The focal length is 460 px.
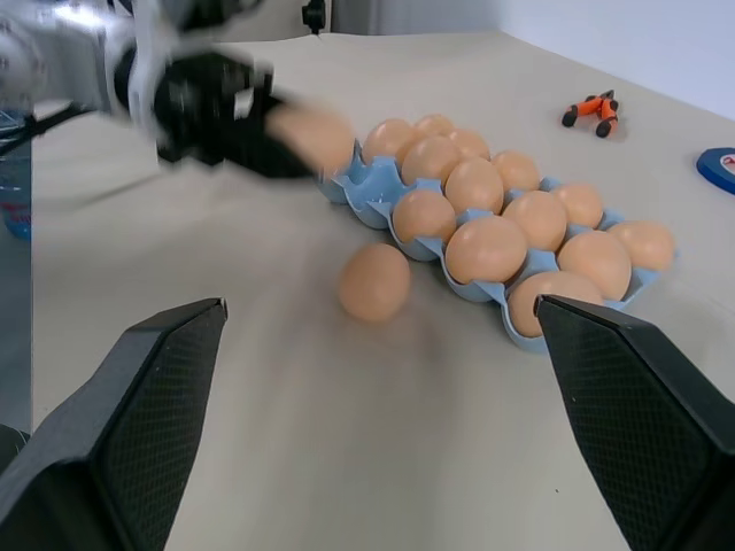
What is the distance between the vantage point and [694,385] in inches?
2.49

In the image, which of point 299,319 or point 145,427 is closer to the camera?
point 145,427

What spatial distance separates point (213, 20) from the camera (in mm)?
237

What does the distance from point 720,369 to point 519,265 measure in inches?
4.99

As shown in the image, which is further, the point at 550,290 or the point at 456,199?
the point at 456,199

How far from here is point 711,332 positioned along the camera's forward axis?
273 mm

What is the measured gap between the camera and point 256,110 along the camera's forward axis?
0.233m

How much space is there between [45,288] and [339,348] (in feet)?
0.595

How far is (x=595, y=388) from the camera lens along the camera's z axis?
3.11 inches

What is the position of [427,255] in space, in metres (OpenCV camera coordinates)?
(0.042, -0.012, 0.282)

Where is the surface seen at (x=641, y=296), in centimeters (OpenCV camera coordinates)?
(18.8, 1.5, 29.8)

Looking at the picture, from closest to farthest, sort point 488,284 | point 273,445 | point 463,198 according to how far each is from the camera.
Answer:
point 273,445 → point 488,284 → point 463,198

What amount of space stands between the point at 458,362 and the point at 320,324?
0.261 feet

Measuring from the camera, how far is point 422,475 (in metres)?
0.194

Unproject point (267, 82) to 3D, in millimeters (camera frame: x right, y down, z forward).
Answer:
(-53, -110, 255)

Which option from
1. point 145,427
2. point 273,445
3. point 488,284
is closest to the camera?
point 145,427

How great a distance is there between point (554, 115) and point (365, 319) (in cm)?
43.1

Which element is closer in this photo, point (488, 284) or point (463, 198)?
point (488, 284)

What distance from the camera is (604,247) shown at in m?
0.259

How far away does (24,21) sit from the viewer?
0.773 feet

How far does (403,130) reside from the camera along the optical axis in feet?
1.199

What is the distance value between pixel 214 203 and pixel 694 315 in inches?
13.42

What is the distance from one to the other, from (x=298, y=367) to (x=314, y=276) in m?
0.075
